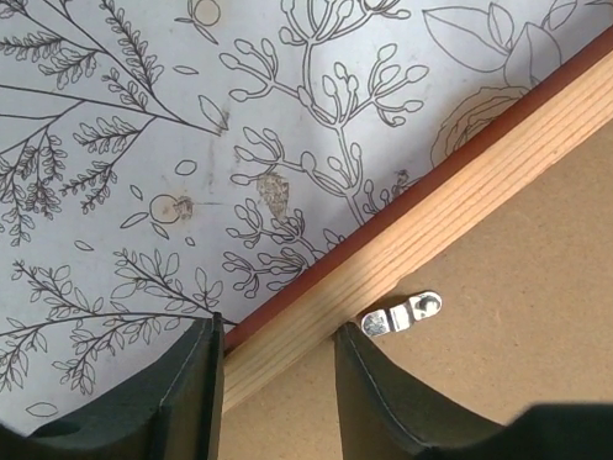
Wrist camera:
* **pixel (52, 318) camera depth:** 16.1 centimeters
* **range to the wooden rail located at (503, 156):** 12.9 centimeters
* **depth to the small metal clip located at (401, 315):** 14.8 centimeters
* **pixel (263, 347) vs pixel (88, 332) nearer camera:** Pixel (263, 347)
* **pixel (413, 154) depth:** 15.0 centimeters
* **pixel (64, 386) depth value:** 16.7 centimeters
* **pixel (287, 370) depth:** 15.2 centimeters
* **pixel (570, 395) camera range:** 16.0 centimeters
